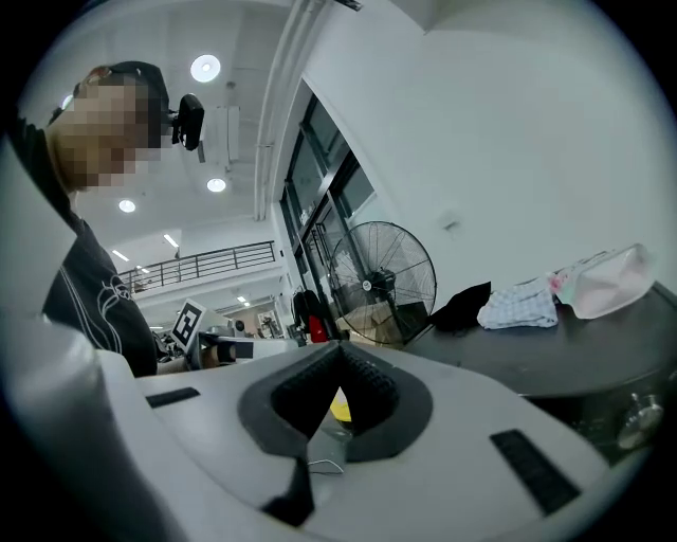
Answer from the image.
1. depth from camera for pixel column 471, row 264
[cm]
Measured from the camera, pixel column 471, row 264 is 73.9 cm away.
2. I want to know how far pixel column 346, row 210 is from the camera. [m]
Pixel column 346, row 210 is at a depth of 2.298 m.
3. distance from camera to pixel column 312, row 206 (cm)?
The distance between the lens and pixel column 312, row 206 is 279.3 cm.
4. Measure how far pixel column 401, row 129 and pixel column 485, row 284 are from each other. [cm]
distance from pixel column 401, row 129 to pixel column 485, row 284 is roughly 109.6 cm
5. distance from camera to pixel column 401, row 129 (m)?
The range from the camera to pixel column 401, row 129 is 0.867 m.
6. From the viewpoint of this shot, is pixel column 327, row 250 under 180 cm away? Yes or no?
No
